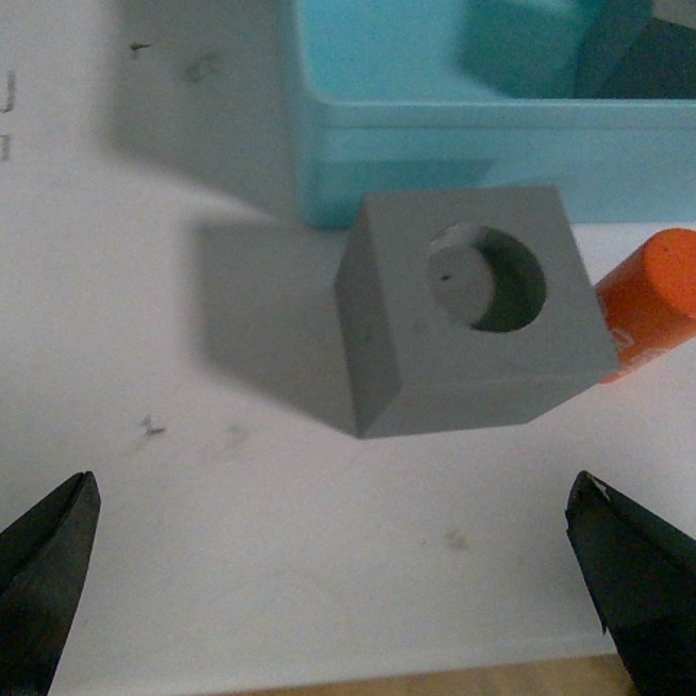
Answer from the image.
Query: is the robot hand on the right or left of the orange cylinder in this shot?
1) left 2) right
Result: 1
Query: On screen, must the orange cylinder move down or up to reach the blue box located at (x=632, y=155)?
1) down 2) up
Result: 2
Query: To line up with the blue box located at (x=632, y=155), should the gripper sidestep left or right?
1) right 2) left
Result: 1
